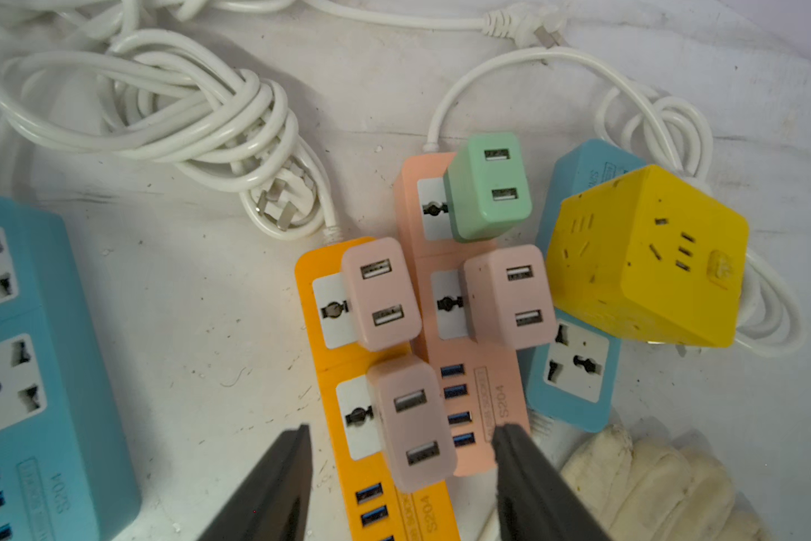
how far ahead along the gripper direction is the plug at (403, 383)
(Unit: cm) Still 4.4 cm.
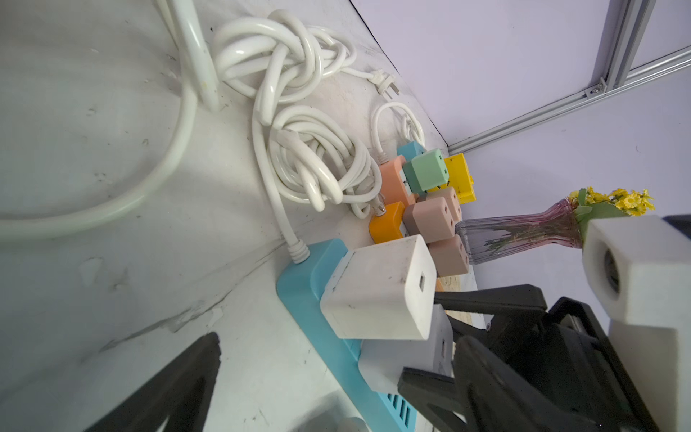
how far ahead along the gripper direction is the white plug at (378, 297)
(Unit: cm) Still 3.1 cm.
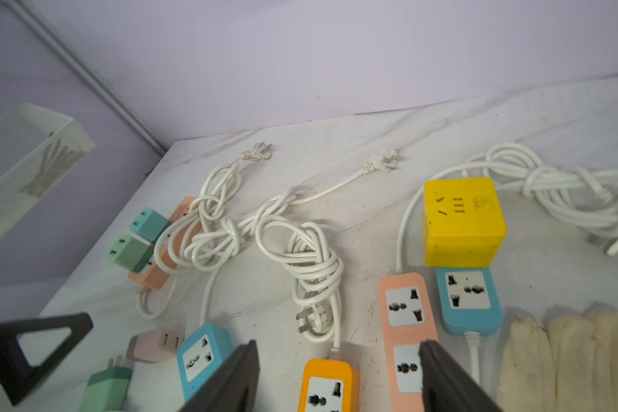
how far ahead along the gripper direction is the mint-green USB plug at (130, 254)
(Unit: cm) Still 24.9 cm.
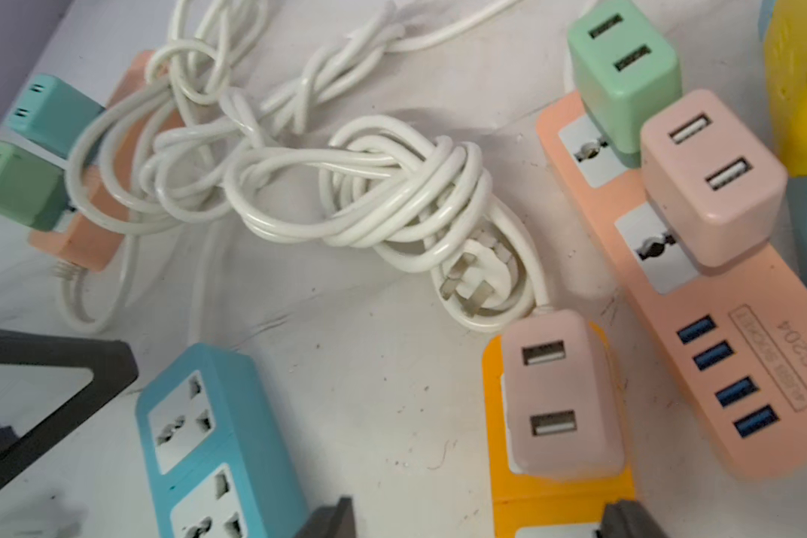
how far ahead along the gripper direction is the plug at (714, 175)
(Unit: cm) Still 7.7 cm.
